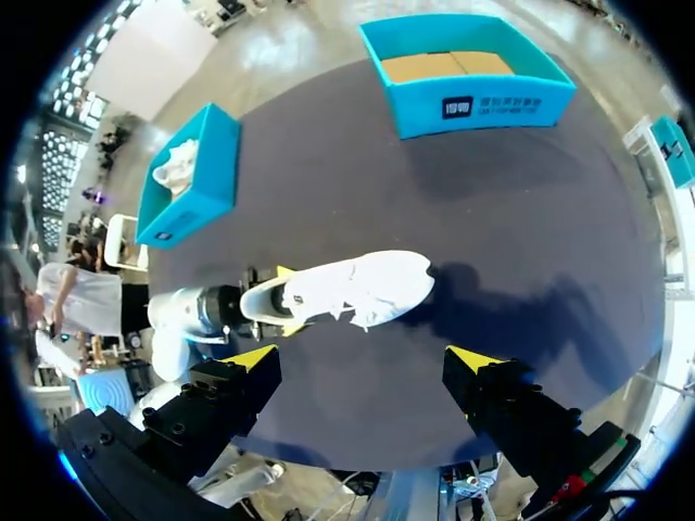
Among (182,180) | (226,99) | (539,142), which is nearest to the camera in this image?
(539,142)

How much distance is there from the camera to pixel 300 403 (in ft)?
1.28

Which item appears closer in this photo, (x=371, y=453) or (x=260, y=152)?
(x=371, y=453)

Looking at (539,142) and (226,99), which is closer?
(539,142)

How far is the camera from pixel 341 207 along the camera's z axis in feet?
1.32

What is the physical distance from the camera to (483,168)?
0.34 metres

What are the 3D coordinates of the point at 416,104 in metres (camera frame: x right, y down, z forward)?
(0.085, -0.257, 0.288)

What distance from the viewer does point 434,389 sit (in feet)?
1.09

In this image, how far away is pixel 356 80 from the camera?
16.93 inches

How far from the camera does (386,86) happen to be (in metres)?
0.26

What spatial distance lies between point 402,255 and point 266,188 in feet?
1.12

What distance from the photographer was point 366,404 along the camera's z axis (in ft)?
1.18

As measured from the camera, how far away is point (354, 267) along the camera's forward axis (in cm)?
30.5

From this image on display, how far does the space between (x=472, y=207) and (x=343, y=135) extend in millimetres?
295

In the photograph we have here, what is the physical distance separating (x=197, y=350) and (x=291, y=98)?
664 mm

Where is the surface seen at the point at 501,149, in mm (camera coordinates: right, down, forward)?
(262, -223, 333)

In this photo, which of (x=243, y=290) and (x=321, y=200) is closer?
(x=243, y=290)

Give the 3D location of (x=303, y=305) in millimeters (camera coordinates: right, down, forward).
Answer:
(-81, 53, 301)

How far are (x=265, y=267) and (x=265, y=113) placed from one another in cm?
44.7

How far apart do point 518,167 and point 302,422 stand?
2.177 feet

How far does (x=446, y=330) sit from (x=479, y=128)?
385 millimetres

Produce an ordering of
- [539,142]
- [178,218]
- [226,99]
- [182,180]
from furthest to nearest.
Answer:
1. [226,99]
2. [182,180]
3. [178,218]
4. [539,142]

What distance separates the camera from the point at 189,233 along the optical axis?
0.52 meters
